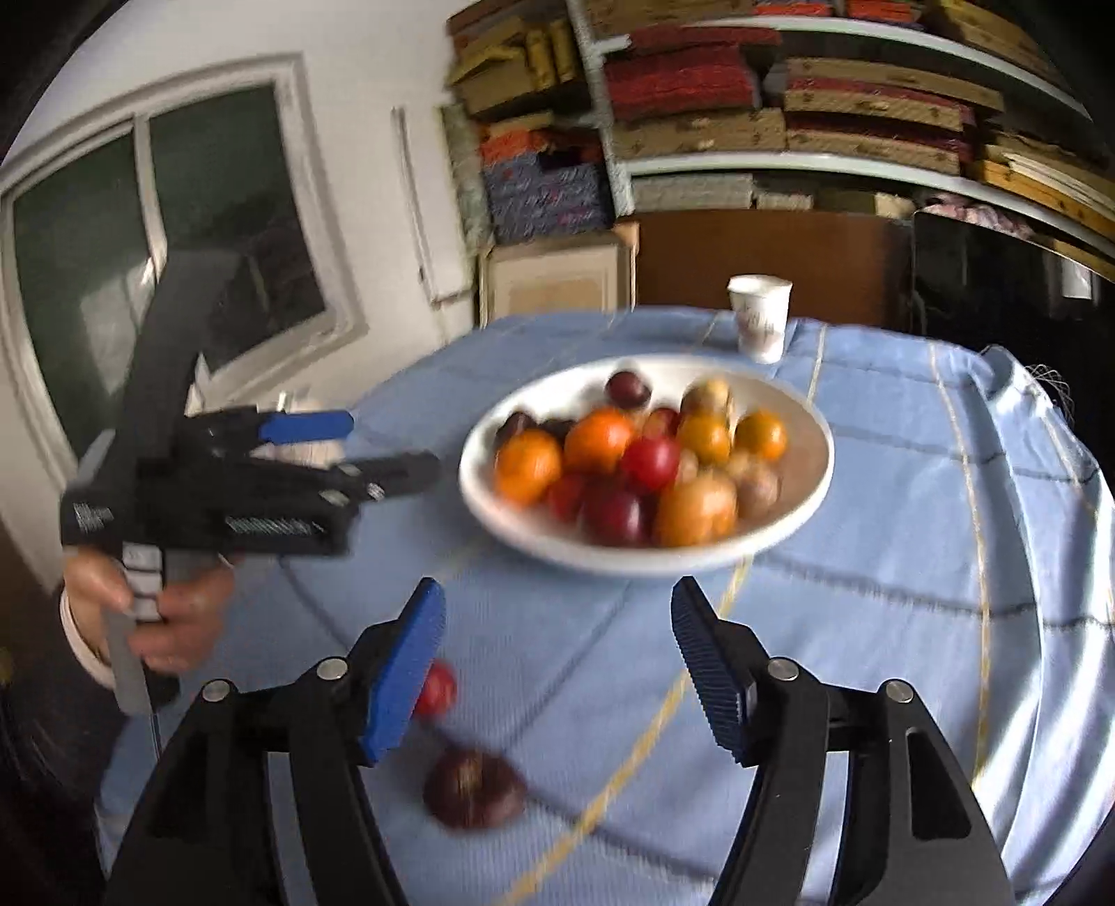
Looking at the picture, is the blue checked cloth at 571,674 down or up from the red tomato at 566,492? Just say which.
Down

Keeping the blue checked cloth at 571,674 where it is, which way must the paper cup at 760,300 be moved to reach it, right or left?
Left

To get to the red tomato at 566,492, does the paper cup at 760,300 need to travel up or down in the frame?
Down

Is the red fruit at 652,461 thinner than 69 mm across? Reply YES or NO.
YES

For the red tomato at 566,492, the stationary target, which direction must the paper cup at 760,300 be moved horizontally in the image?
Left

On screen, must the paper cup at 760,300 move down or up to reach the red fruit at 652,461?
Down

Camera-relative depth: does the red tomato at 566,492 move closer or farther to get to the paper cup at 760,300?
Farther

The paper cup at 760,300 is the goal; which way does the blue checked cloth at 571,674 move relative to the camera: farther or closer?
Farther

